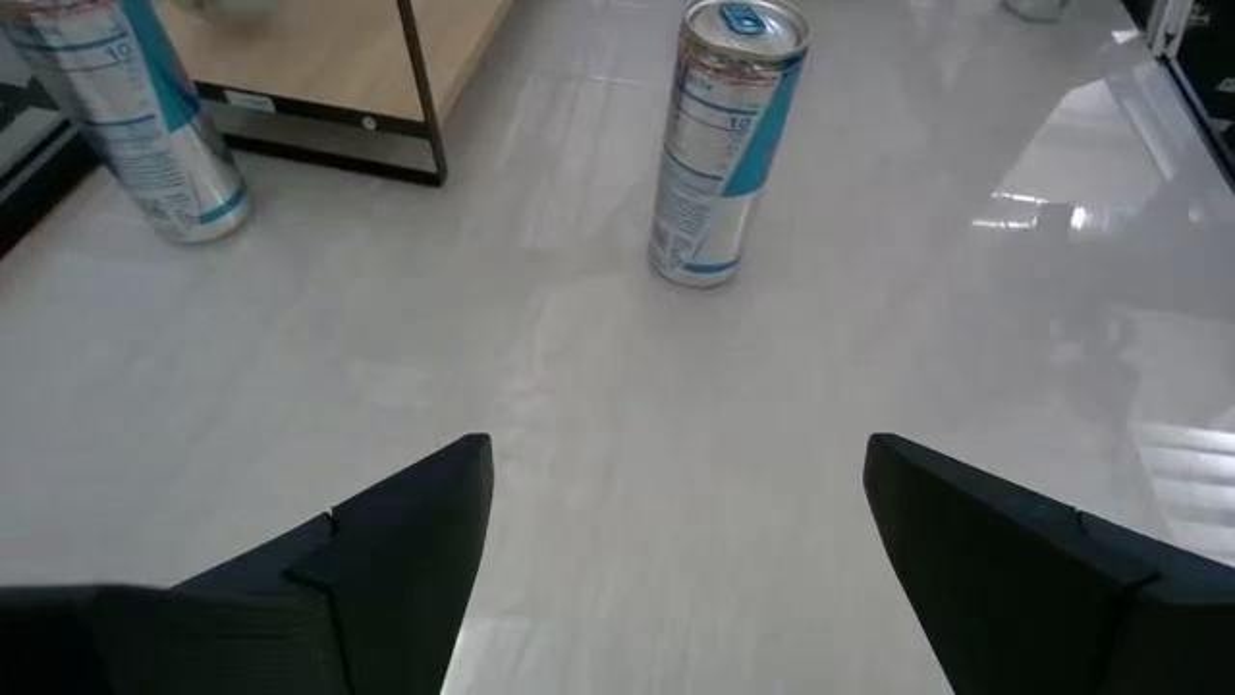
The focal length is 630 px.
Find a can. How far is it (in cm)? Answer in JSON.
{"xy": [91, 45], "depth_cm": 25.0}
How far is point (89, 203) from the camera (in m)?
0.348
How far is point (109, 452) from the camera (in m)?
0.271
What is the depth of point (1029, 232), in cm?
41.4
